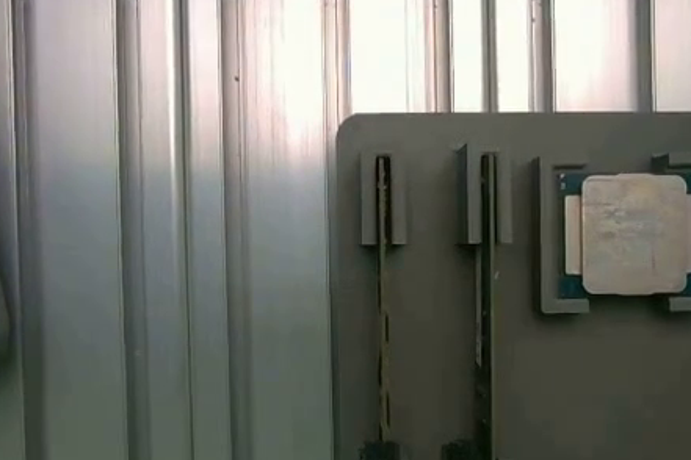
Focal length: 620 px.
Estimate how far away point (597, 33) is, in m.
0.240
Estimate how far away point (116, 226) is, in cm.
23.6
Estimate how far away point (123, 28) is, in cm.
24.0
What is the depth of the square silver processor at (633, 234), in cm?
22.2
